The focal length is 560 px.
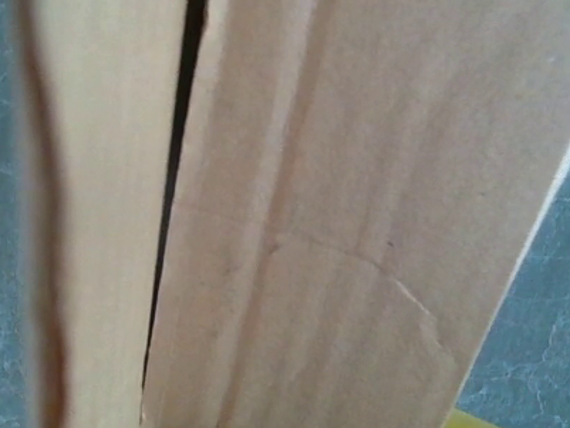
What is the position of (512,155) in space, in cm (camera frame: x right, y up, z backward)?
(2.2, 0.6, -5.5)

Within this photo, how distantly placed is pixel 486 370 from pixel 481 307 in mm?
136

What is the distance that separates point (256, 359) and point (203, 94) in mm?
31

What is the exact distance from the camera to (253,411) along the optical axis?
0.225ft

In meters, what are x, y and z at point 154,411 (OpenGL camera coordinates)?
(-0.017, -0.025, -0.069)

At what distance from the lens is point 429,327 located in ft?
0.21

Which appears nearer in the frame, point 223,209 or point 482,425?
point 223,209

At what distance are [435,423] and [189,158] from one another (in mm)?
43

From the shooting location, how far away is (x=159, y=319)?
0.06 meters

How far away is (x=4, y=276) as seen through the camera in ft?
0.59

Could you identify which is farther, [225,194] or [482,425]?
[482,425]

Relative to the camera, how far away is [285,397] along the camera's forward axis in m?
0.07

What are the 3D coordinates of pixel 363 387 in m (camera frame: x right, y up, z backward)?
(0.009, -0.021, -0.066)

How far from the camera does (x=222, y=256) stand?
0.06 m

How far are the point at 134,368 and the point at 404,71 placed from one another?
0.04 meters

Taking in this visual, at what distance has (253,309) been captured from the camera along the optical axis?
0.207ft

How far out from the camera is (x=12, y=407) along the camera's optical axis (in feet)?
0.63

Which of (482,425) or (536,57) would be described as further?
(482,425)

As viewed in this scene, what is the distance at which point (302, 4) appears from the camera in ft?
0.17

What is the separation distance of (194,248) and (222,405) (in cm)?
2.2
